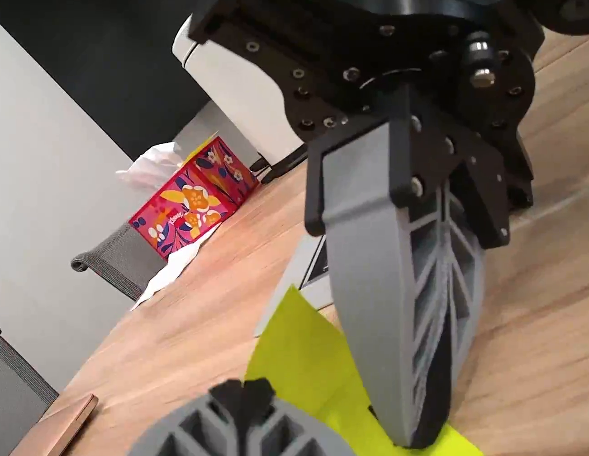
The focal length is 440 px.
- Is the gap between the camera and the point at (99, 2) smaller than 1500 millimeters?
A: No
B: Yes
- B
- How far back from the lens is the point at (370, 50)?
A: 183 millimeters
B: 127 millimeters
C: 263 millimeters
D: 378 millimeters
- B
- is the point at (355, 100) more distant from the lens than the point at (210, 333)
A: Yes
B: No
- B
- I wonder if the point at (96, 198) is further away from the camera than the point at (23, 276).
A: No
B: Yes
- B
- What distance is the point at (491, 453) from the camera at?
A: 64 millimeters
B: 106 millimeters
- B
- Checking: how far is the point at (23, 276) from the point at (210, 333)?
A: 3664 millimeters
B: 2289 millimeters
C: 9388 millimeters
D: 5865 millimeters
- B
